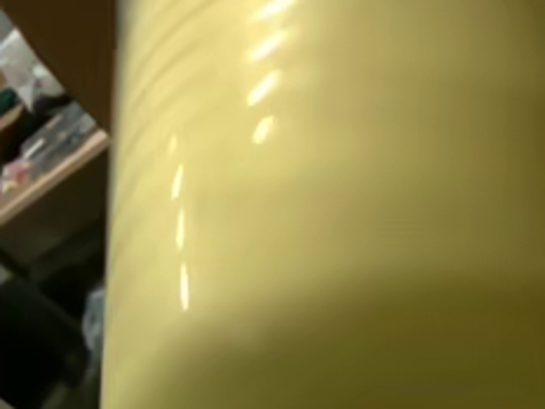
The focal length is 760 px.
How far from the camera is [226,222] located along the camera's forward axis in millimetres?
77

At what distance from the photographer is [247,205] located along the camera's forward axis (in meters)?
0.076

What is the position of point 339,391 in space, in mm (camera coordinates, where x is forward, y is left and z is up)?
(72, -7, -17)

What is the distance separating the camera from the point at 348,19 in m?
0.085

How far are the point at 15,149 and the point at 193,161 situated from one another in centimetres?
227.1

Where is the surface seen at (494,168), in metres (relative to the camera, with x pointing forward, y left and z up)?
(0.077, -0.023, 0.004)

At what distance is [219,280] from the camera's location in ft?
0.243

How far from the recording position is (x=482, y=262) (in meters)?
0.071

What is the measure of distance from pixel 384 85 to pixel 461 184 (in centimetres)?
1.4

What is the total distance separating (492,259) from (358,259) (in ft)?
0.042

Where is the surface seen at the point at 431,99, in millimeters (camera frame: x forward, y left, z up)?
(79, -17, 11)

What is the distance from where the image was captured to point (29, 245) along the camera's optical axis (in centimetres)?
239.9

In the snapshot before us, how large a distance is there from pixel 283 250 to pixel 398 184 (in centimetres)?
1.3

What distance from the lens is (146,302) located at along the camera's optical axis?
79 millimetres

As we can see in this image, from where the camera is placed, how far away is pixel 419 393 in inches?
2.84

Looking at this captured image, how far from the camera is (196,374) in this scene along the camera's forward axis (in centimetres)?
7.4

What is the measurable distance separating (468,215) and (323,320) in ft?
0.057

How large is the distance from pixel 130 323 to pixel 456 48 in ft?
0.150
